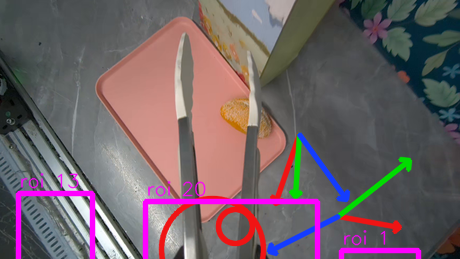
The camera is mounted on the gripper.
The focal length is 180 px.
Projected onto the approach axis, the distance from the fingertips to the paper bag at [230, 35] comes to 33.5 centimeters.
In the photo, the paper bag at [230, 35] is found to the right of the gripper.
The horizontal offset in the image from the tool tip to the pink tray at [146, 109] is 16.2 centimeters to the left.
